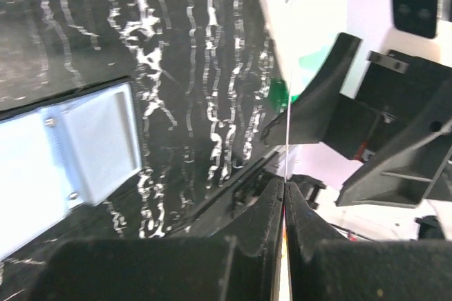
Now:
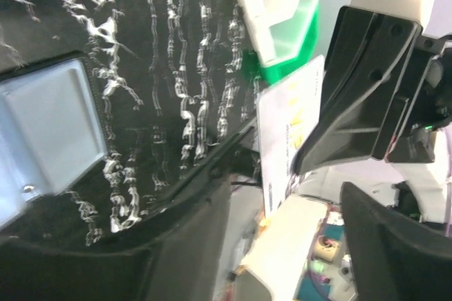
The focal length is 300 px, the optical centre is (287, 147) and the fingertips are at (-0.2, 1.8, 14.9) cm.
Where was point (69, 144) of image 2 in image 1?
[110, 158]
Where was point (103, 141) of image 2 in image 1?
[140, 157]
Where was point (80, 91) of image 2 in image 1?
[125, 111]
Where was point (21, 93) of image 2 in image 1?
[77, 111]
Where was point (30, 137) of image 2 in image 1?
[80, 150]
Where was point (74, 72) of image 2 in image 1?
[123, 94]
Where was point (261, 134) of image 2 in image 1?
[287, 160]
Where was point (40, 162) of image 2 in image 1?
[83, 174]
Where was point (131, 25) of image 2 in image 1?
[174, 54]
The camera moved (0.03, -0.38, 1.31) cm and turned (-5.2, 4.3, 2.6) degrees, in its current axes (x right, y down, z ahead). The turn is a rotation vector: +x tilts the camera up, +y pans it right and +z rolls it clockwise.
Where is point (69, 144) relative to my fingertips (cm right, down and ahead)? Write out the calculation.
Match in image 1: (110, 158)
Lens distortion: small, but the point shifts too little to triangulate reliably
Estimated depth ≈ 24.8 cm
Right of the camera ≈ -18.3 cm
Down from the camera ≈ -0.3 cm
From the fingertips = (right, down, depth) − fingertips = (-18.3, -0.3, 24.8) − (-0.2, 1.8, 14.9) = (-18.1, -2.1, 9.9) cm
Would the fingertips close on that exact spot? no
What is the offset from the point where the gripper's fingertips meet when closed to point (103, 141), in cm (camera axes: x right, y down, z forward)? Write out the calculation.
Match in image 1: (140, 157)
Lens distortion: small
With the camera's turn undone = (140, 157) rotated by (5.2, -4.3, -2.6) degrees = (111, 137)
Shift in x = 111 − 103 = 8 px, too small to triangulate
Estimated depth ≈ 28.6 cm
Right of the camera ≈ -17.8 cm
Down from the camera ≈ -0.6 cm
From the fingertips = (right, down, depth) − fingertips = (-17.8, -0.6, 28.6) − (-0.2, 1.8, 14.9) = (-17.6, -2.4, 13.7) cm
Would the fingertips close on that exact spot? no
